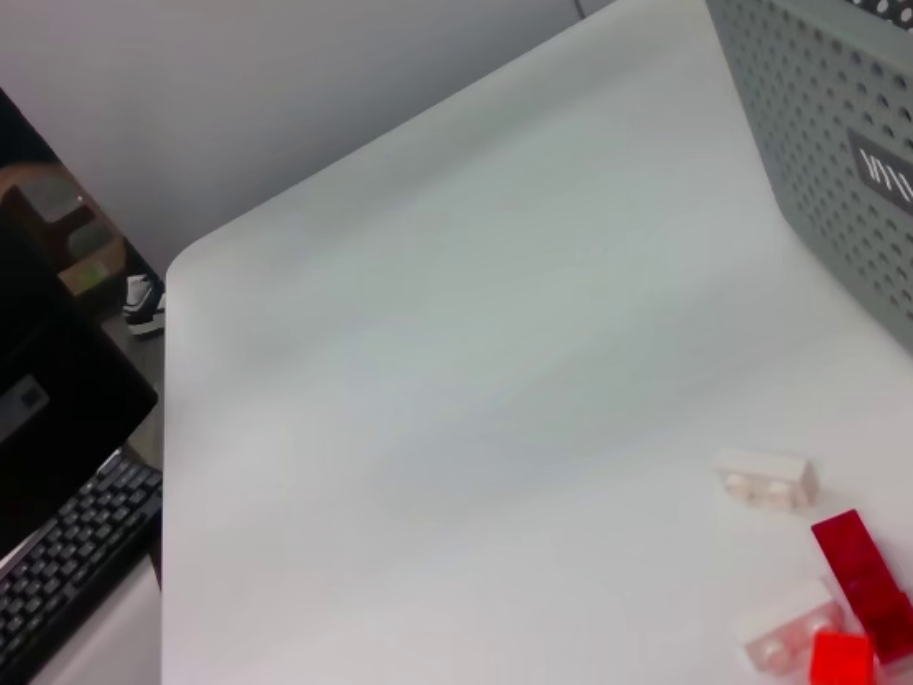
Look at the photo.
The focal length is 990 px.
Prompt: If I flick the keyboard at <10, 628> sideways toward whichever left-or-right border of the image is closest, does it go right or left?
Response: left

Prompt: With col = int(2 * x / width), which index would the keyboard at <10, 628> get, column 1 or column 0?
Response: column 0

